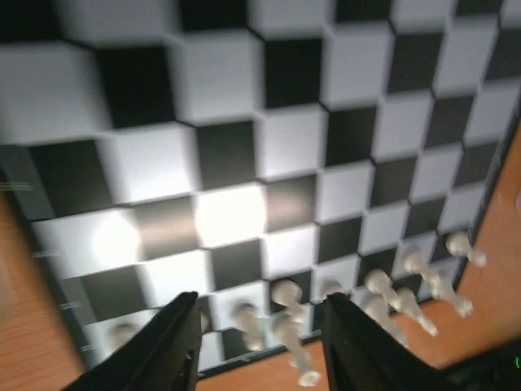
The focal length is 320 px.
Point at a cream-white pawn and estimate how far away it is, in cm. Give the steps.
Location: (245, 314)
Endpoints: (243, 305), (252, 350)
Size in pixels = sqrt((252 - 243)**2 + (350 - 305)**2) = 46 px
Physical size ~ 2.5 cm
Distance = focal length * physical size / size in pixels = 320 * 2.5 / 46 = 17.4 cm
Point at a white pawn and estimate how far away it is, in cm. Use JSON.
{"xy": [286, 293], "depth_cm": 19.1}
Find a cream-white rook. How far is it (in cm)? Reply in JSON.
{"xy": [377, 309], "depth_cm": 22.2}
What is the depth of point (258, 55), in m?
0.127
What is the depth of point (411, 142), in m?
0.173
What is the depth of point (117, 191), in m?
0.134
